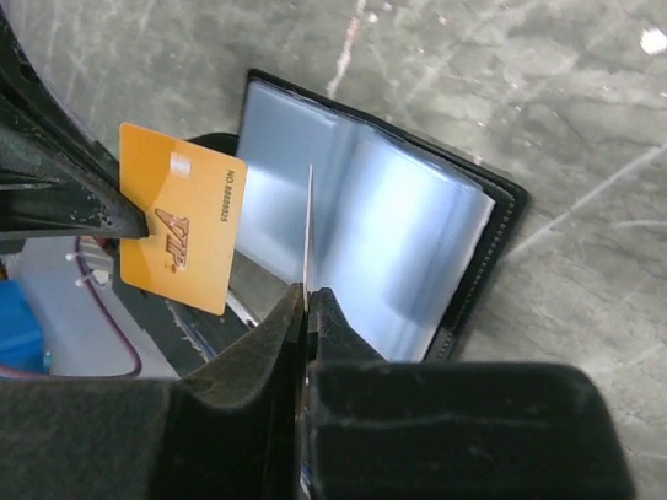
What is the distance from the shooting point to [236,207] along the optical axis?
198mm

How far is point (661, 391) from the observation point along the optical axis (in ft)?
0.539

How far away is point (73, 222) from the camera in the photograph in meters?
0.210

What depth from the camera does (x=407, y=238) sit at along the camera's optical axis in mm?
210

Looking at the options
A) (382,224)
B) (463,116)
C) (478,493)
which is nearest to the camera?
(478,493)

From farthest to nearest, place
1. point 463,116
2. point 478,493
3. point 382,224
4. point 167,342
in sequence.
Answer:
1. point 167,342
2. point 382,224
3. point 463,116
4. point 478,493

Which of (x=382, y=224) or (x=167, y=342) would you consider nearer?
(x=382, y=224)

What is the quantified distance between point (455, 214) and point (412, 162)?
29 millimetres

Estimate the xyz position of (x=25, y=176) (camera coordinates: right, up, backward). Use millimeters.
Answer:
(-130, 31, -201)

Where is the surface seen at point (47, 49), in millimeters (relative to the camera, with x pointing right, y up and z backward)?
(-295, 206, -486)

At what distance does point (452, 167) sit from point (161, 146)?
11.7 centimetres

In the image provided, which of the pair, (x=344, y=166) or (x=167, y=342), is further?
(x=167, y=342)

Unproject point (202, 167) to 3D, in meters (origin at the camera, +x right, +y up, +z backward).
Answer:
(-0.052, 0.033, -0.191)

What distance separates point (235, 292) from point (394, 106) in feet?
0.584

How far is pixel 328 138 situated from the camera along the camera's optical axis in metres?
0.228

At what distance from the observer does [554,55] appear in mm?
165

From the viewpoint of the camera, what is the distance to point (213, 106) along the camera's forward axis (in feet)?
1.008

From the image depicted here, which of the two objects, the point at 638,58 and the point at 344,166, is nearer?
the point at 638,58

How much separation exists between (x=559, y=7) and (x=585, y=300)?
103 mm

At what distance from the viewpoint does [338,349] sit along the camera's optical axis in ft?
0.303

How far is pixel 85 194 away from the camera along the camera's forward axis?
201mm

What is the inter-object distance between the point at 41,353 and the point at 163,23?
57.6cm

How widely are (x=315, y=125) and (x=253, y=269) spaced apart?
11.7 cm
